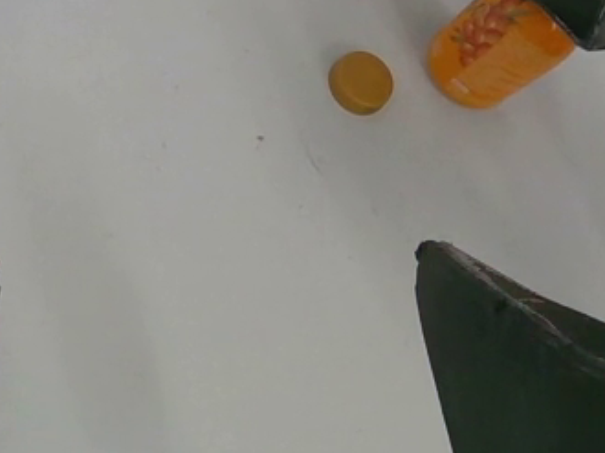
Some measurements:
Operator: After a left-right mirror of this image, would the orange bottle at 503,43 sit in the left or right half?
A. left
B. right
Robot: A.
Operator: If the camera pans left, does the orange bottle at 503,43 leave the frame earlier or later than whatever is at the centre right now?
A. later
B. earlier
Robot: B.
